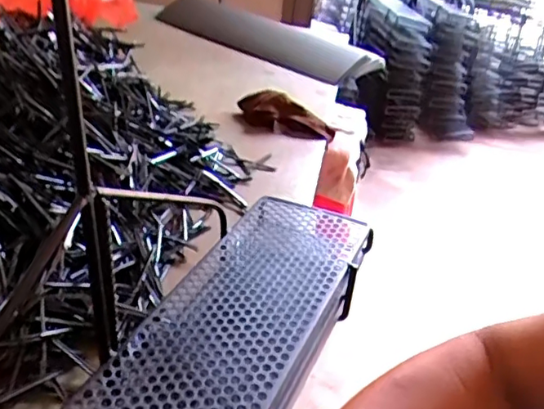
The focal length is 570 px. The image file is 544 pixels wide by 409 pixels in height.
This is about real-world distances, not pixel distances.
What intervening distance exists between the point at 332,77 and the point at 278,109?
22.27 inches

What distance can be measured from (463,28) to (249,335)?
183.2 cm

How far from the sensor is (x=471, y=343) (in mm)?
351

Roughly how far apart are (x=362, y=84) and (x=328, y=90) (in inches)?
25.71

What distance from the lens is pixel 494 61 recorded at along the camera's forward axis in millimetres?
2508

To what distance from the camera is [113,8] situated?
1.218 m

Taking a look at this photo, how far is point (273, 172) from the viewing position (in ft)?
2.996

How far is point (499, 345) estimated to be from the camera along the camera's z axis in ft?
1.106

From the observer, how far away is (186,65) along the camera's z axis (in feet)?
3.993

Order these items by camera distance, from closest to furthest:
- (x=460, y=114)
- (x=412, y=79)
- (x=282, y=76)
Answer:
1. (x=282, y=76)
2. (x=412, y=79)
3. (x=460, y=114)

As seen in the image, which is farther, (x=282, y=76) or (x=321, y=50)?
(x=321, y=50)

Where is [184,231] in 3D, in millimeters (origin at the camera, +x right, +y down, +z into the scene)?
(-114, 35, 745)

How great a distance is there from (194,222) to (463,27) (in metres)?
1.612

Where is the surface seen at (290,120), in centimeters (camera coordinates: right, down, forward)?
(3.2, -14.7, 101.1)

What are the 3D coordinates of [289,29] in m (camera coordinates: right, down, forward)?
(0.041, -0.409, 1.347)

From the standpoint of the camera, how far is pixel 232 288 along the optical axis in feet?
1.857

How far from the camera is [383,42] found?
1895 mm

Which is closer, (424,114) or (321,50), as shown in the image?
(321,50)

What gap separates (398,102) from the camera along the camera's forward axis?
6.616 feet

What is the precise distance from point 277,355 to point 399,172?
1.559 meters

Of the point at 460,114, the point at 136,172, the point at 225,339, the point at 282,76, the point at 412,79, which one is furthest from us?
the point at 460,114

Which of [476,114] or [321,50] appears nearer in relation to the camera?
[321,50]

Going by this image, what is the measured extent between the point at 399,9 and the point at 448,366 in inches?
58.56
